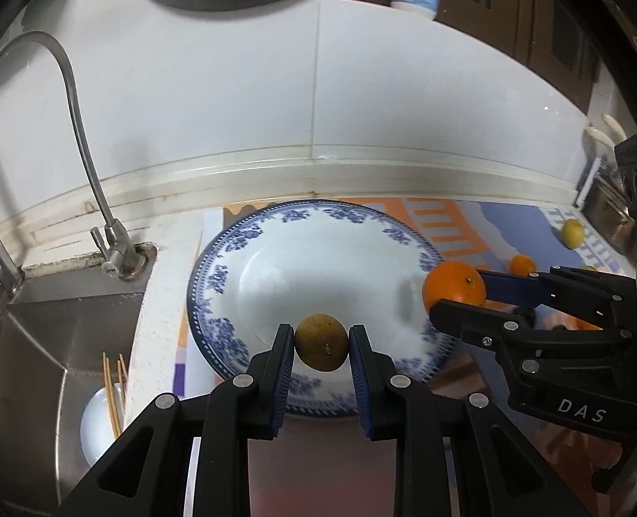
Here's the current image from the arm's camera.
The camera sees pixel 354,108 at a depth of 26.5 centimeters.
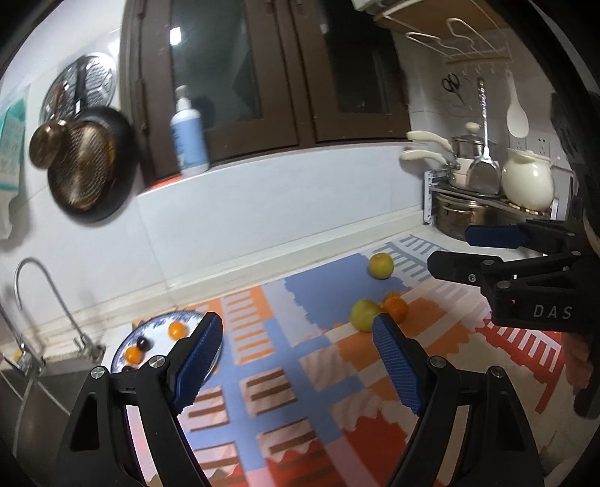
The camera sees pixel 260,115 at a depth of 44.4 centimeters.
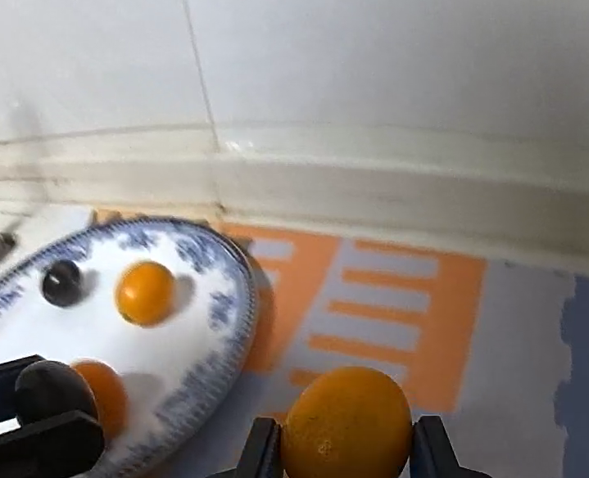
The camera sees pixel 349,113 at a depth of 30.0 centimeters.
